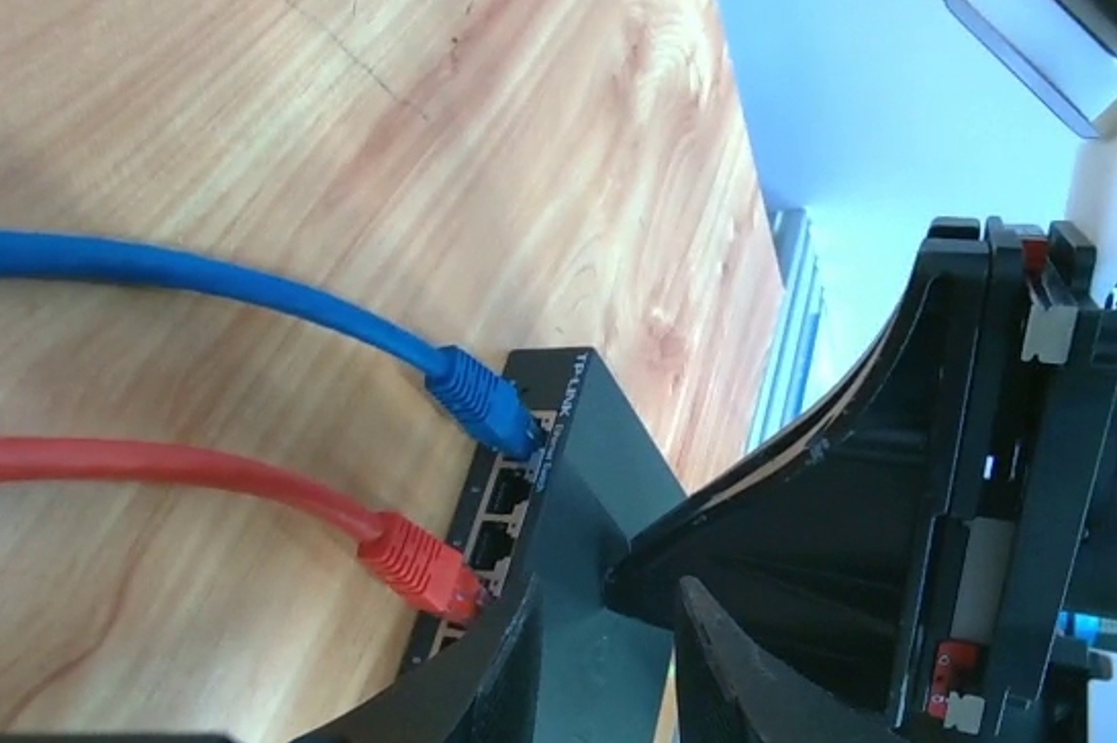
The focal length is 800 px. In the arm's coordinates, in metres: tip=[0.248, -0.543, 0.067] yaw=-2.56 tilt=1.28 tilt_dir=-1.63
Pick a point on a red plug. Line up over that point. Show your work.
Red plug: pixel (409, 558)
Going straight down, the gripper lands at: (439, 585)
Gap right in the image ≈ -0.010 m
Gap up in the image ≈ 0.007 m
Image right, in the arm's axes = (cos(yaw), sin(yaw)) = (cos(-2.56), sin(-2.56)) = (-0.836, -0.549)
Image up, in the arm's axes = (-sin(yaw), cos(yaw)) = (0.549, -0.836)
Move = gap right * image right + gap up * image up = -0.010 * (-0.836, -0.549) + 0.007 * (0.549, -0.836) = (0.012, 0.000) m
Target = tip + move = (0.248, -0.543) + (0.012, 0.000) = (0.260, -0.543) m
Distance to move = sqrt(0.012^2 + 0.000^2) = 0.012 m
Lined up before moving (within 0.02 m)? 0.012 < 0.02, so yes
